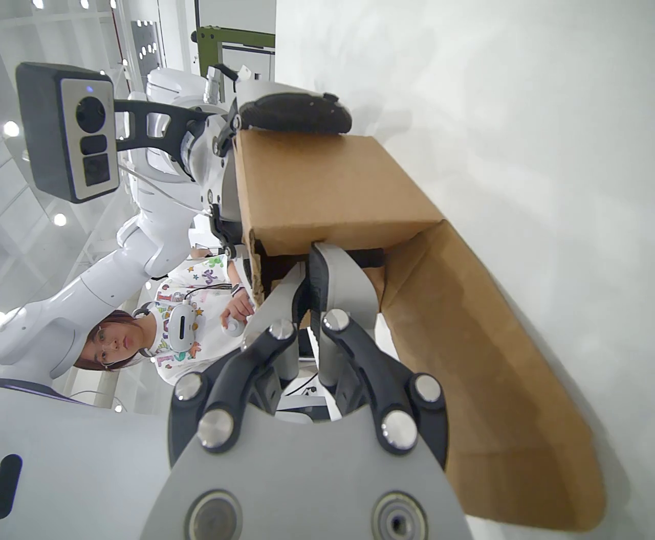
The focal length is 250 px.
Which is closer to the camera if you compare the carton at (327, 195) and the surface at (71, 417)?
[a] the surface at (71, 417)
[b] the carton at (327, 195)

b

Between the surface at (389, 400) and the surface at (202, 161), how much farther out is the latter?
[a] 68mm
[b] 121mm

b

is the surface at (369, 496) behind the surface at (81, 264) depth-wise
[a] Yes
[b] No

b

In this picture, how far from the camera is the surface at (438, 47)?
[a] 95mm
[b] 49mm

a

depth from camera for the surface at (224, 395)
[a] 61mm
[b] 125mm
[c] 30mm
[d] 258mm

a

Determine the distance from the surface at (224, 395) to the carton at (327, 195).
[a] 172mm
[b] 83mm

b

